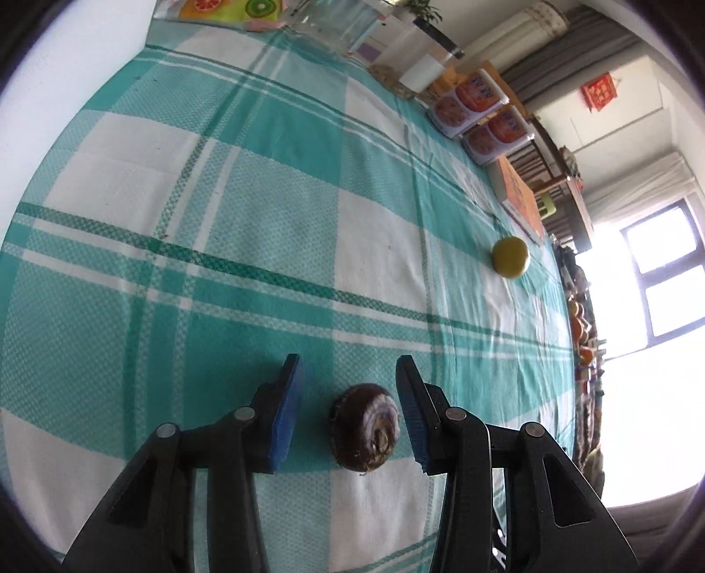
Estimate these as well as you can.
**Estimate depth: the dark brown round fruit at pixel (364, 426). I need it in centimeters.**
That's 10.4 cm.

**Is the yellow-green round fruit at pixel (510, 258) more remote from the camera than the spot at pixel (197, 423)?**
yes

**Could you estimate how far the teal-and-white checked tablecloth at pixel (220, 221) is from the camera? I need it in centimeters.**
Its depth is about 12.4 cm.

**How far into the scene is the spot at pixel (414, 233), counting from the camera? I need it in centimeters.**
Looks like 21.2 cm.

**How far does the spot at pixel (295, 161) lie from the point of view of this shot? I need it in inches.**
Its depth is about 6.4 in.

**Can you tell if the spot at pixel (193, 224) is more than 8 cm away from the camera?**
yes

